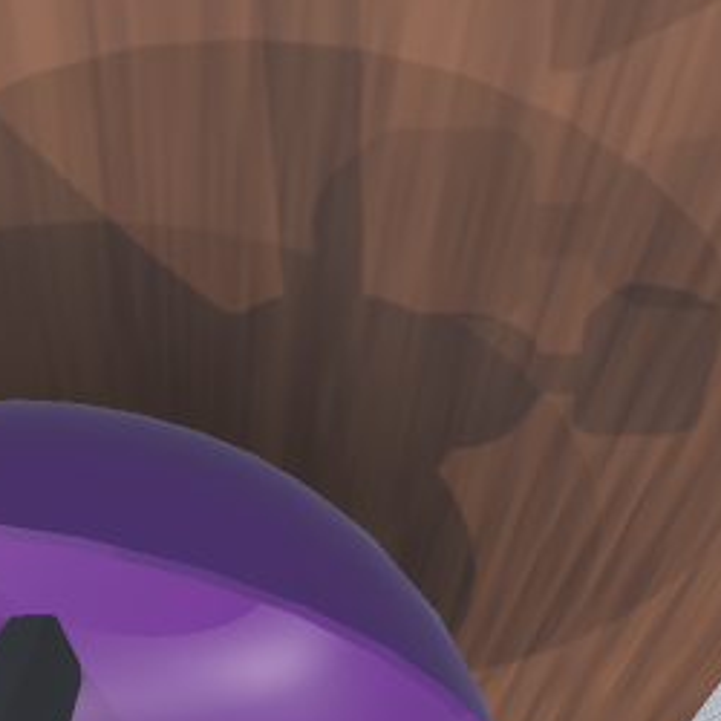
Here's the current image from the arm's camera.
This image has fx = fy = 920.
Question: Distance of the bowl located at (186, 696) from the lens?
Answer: 0.273 m

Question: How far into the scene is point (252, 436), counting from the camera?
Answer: 0.211 m

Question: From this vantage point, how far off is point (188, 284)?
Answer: 0.181 m

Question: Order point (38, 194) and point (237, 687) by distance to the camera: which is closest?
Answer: point (38, 194)

